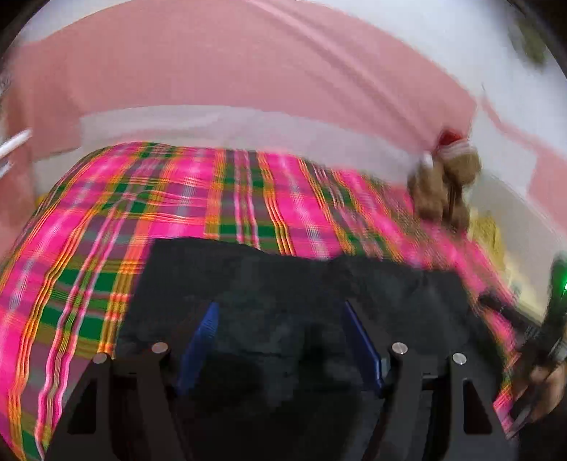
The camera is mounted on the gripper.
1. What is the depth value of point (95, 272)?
Around 24.4 centimeters
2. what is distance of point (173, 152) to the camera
Around 61.1 centimeters
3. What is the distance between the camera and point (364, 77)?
Around 62.9 centimeters
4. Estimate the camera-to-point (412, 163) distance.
Around 87.7 centimeters
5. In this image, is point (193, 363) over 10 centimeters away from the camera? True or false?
False
